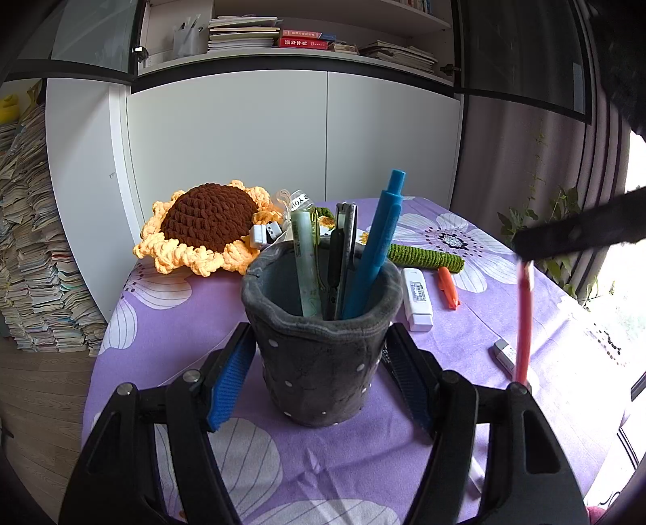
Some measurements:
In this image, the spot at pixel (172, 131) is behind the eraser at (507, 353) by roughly 28.7 centimeters.
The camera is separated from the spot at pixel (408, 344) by 9.6 centimeters.
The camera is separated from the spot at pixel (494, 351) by 17.5 centimeters.
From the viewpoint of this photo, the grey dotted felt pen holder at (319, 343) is 8.3 centimeters away.
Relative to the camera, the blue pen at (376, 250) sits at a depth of 10.6 centimeters.
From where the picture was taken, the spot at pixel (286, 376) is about 10.2 centimeters away.
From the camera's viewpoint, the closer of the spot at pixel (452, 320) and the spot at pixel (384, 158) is the spot at pixel (452, 320).
